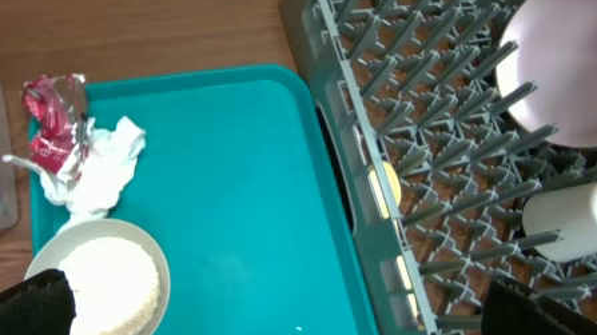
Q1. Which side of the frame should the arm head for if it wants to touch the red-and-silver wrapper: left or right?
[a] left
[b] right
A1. a

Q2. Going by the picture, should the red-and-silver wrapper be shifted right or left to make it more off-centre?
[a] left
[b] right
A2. a

